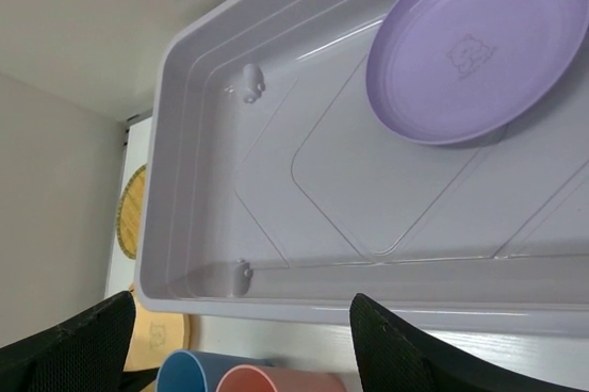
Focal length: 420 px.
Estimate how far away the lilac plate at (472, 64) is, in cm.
39.5
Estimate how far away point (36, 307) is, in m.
0.790
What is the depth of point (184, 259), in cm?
60.0
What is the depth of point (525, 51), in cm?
37.4
